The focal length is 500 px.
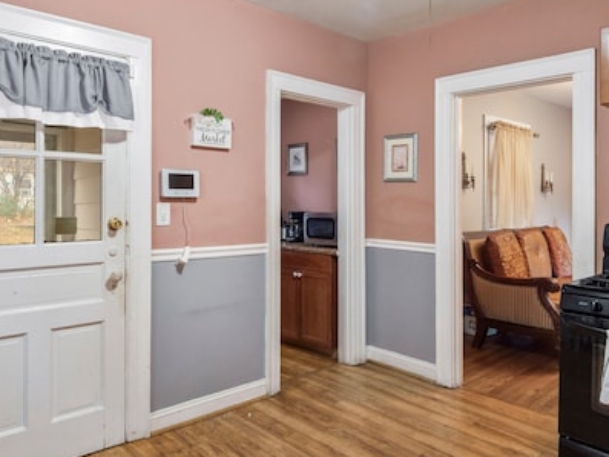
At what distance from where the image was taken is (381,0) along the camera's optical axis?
3160mm

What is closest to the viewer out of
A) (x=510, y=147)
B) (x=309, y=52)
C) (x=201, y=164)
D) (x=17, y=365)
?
(x=17, y=365)

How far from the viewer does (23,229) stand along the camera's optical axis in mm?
2334

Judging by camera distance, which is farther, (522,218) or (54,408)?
(522,218)

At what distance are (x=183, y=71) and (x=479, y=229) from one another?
346 cm

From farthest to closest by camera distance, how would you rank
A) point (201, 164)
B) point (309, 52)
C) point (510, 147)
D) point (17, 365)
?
point (510, 147) > point (309, 52) > point (201, 164) > point (17, 365)

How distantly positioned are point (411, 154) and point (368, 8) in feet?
3.38

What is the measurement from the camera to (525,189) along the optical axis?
5576mm

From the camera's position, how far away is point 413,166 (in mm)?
3655

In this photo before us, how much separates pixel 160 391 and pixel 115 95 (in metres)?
1.61

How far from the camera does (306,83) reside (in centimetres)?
349

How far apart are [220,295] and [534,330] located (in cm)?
259

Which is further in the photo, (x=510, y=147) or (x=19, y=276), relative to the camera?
(x=510, y=147)

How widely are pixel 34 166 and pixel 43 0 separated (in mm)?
781

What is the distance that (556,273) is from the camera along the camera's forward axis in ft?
16.6

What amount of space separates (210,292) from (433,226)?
1619mm

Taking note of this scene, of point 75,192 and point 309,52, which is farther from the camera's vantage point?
point 309,52

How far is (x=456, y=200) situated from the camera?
3441mm

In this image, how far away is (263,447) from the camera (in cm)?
261

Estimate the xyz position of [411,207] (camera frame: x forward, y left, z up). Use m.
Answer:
(3.69, -0.79, 0.15)

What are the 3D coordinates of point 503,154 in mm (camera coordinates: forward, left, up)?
(5295, -2104, 784)

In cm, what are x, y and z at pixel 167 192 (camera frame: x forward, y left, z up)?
(279, 76, 20)

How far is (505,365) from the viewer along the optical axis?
3.88 meters
